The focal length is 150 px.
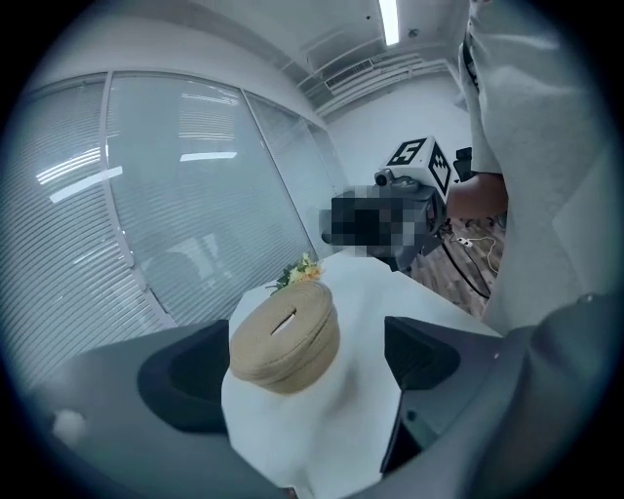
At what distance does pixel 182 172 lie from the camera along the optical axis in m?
0.52

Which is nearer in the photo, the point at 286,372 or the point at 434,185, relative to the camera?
the point at 434,185

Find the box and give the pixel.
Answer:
(284, 335)

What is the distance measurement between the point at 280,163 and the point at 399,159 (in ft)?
3.94

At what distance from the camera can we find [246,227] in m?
0.79

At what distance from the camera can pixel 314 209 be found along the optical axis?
143.4 centimetres

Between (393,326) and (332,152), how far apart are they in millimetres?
3008

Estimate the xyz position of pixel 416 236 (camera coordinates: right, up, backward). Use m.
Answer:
(0.098, 0.012, -0.120)

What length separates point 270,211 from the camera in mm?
961

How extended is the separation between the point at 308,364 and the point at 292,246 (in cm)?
91.8

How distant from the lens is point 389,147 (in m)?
2.30

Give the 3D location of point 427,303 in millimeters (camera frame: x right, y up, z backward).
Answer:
(234, -111, -243)

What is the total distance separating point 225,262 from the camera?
0.66 metres

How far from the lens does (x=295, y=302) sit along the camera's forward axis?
266 mm

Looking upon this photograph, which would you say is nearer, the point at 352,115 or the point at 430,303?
the point at 430,303

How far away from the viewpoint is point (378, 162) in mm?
2482

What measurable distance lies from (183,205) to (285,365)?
2.422 ft
